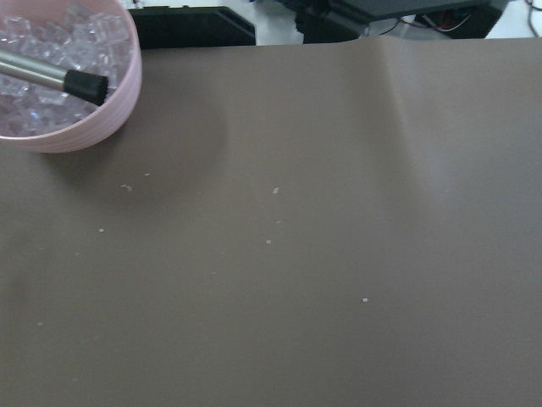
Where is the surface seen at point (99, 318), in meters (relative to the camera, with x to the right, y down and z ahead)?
(-0.173, 0.114, 0.397)

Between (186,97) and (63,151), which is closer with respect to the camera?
(63,151)

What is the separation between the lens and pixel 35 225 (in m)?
0.429

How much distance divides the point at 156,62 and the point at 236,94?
0.371 ft

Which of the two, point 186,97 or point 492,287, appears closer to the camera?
point 492,287

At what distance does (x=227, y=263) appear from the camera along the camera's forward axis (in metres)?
0.414

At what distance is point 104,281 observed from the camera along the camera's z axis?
16.11 inches

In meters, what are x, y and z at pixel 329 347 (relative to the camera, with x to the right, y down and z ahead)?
(0.057, 0.139, 0.387)

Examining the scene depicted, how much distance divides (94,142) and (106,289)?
0.154 m

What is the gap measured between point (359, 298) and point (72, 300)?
294 mm

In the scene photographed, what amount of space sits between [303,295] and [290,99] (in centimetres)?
23.3

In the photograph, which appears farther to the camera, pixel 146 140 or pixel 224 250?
pixel 146 140

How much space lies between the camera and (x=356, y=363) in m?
0.382

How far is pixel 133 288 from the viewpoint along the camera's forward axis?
0.406 meters

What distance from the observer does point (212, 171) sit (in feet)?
1.470

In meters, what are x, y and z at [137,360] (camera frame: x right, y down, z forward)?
(-0.131, 0.151, 0.384)

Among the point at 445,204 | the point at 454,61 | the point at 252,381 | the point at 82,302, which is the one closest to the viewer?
the point at 252,381

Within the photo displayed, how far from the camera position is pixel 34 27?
441 millimetres

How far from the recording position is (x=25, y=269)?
1.357 ft

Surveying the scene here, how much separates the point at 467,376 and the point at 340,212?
0.655 feet

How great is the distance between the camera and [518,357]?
0.382m

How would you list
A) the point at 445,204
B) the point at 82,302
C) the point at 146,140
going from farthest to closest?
1. the point at 146,140
2. the point at 445,204
3. the point at 82,302

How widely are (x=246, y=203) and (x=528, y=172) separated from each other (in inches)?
12.63
